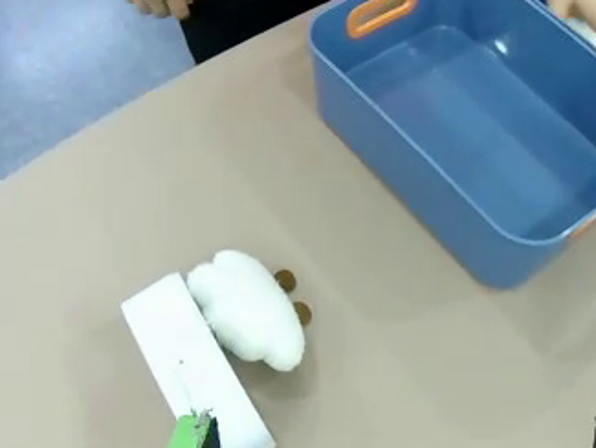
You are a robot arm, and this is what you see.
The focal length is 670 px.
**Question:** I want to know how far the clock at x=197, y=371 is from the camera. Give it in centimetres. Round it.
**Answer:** The depth is 42 cm.

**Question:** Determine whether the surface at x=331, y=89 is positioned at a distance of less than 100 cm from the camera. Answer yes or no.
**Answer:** Yes

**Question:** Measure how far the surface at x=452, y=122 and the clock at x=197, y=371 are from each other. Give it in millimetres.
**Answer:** Estimated: 330 mm.

